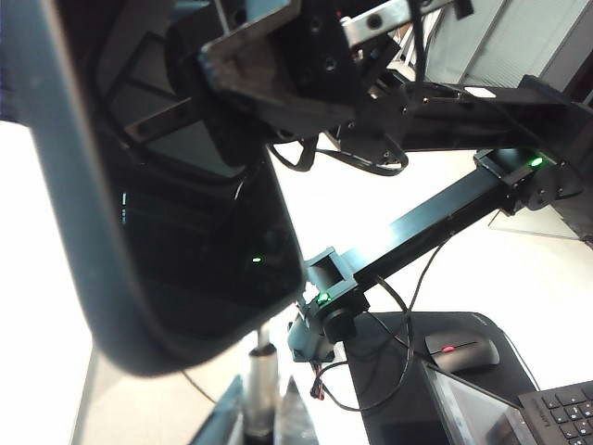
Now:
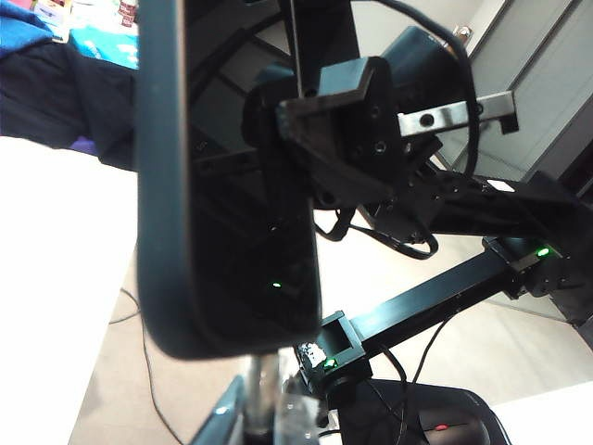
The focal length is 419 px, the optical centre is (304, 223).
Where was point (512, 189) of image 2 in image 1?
[493, 95]
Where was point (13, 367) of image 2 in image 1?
[13, 340]
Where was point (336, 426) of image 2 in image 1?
[343, 359]
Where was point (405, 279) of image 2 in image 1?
hidden
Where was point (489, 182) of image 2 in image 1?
[467, 89]
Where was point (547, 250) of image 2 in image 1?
[540, 160]
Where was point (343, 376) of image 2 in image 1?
[338, 309]
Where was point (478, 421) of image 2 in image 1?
[486, 339]
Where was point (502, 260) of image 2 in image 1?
[494, 175]
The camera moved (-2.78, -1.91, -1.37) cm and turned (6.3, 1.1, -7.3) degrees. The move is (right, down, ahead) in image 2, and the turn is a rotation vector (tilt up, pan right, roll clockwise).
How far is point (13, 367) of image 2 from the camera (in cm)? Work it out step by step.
Match in image 1: (13, 340)
Lens distortion: small
Corrected for the turn = (13, 340) rotated by (-6.3, -1.1, 7.3) degrees = (-25, 352)
Parallax in x = -25 - 13 = -38 px
Pixels from centre = -25 - 304 = -329 px
Depth = (focal length · move right - pixels from centre · move ahead) / parallax = (419 · (-2.78) - (-329) · (-1.37)) / (-38) = (-1164.82 - 450.73) / (-38) = -1615.55 / (-38) = 42.5 cm
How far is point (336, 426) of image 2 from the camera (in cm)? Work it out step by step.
Match in image 1: (343, 359)
Lens distortion: small
Corrected for the turn = (343, 359) rotated by (-6.3, -1.1, 7.3) degrees = (315, 415)
Parallax in x = 315 - 336 = -21 px
Pixels from centre = 315 - 304 = 11 px
Depth = (focal length · move right - pixels from centre · move ahead) / parallax = (419 · (-2.78) - 11 · (-1.37)) / (-21) = (-1164.82 - (-15.07)) / (-21) = -1149.75 / (-21) = 54.8 cm
